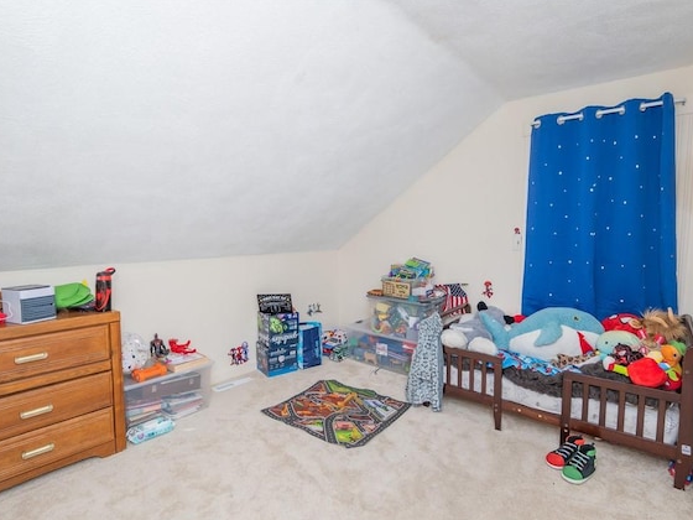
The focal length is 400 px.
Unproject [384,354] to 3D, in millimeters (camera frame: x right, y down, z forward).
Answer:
(327, 811, 3425)

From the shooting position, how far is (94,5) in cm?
135

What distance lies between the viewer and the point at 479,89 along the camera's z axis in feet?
9.35

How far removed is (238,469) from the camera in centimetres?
205

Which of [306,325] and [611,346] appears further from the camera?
[306,325]

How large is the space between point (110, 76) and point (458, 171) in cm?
265

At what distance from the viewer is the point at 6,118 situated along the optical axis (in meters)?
1.56

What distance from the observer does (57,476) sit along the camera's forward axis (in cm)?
203

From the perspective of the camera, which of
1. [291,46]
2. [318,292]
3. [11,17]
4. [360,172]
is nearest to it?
[11,17]

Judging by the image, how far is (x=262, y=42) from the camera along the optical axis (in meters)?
1.76

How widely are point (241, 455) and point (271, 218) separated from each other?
5.35 feet

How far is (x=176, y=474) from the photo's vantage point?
6.65ft

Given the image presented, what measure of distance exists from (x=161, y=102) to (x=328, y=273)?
2635 millimetres

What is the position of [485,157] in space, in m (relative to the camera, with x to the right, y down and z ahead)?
(1.16, -0.85, 3.30)

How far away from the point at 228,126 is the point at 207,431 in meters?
1.77

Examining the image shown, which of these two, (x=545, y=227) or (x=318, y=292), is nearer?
(x=545, y=227)

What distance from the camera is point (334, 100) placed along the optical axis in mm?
2280

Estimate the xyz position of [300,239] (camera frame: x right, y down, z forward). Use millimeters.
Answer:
(-416, -186, 3638)

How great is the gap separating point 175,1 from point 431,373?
7.75 ft

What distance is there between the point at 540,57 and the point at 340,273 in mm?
2687

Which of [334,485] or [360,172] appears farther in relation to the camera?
[360,172]

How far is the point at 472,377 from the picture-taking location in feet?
8.37

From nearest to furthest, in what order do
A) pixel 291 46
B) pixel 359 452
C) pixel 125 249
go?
pixel 291 46 < pixel 359 452 < pixel 125 249
